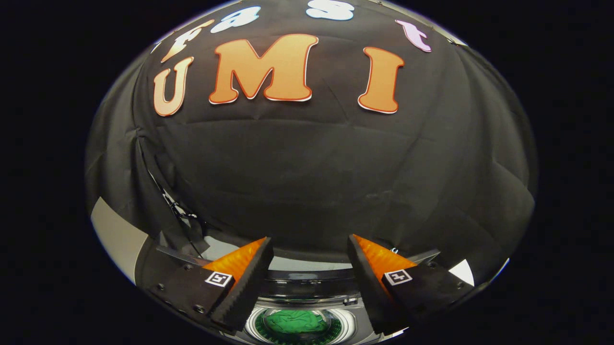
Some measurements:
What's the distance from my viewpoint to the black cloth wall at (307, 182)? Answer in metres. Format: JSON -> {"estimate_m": 0.643}
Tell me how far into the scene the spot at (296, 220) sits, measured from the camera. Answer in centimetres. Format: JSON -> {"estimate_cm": 74.9}
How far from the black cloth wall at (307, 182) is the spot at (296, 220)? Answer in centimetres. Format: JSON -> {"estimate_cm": 25.6}
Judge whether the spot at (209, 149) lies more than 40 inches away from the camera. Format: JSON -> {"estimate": false}
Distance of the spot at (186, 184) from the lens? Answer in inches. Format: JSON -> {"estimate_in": 25.5}
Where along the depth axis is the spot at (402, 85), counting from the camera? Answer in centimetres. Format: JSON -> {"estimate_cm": 43.0}
